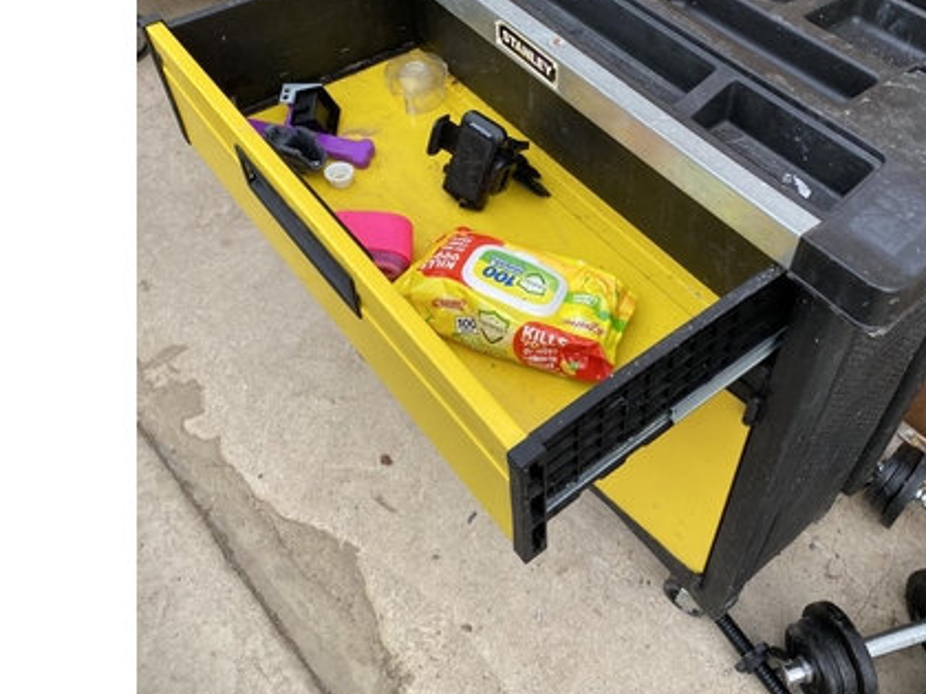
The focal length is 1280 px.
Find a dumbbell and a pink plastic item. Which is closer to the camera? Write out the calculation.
Dumbbell: pixel (854, 655), depth ≈ 167.3 cm
Pink plastic item: pixel (382, 239), depth ≈ 150.7 cm
Compare the depths: 150.7 < 167.3
Answer: pink plastic item
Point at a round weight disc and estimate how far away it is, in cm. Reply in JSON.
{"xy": [825, 659], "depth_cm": 168.5}
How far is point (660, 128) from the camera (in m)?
1.27
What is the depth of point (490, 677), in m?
1.83
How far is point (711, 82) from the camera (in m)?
1.30
